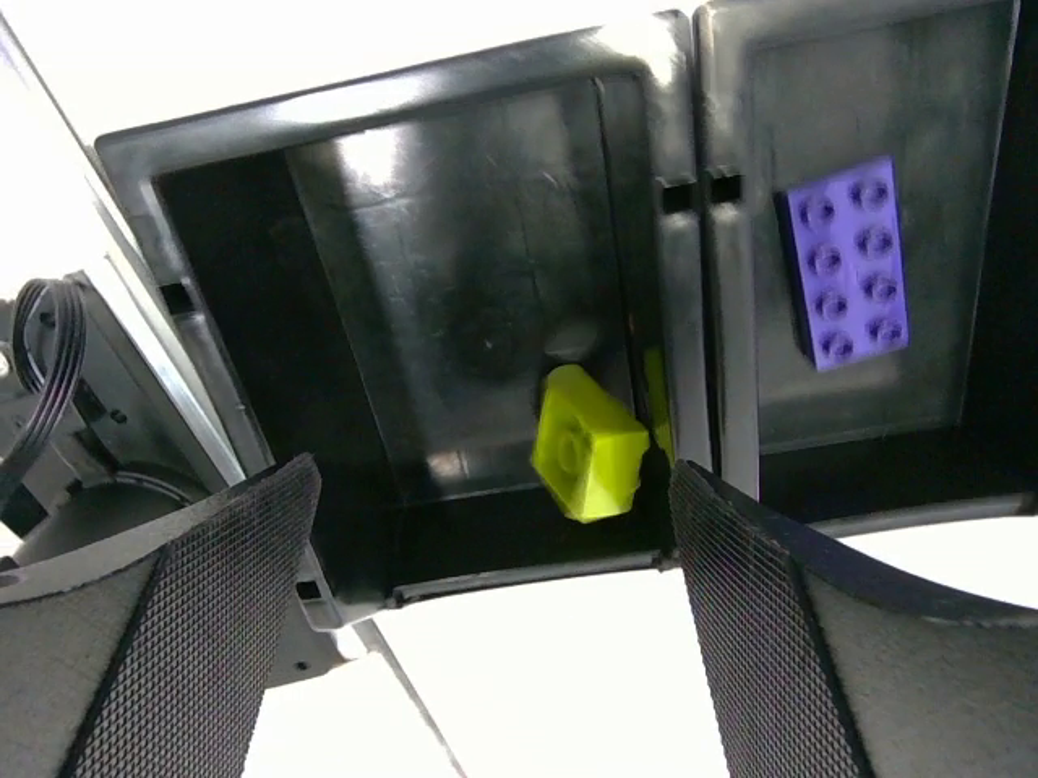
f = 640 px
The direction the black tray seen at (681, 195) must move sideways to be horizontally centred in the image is left.
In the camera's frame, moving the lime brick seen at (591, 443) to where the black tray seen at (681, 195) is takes 0.009 metres right, 0.057 metres up and 0.079 metres back.
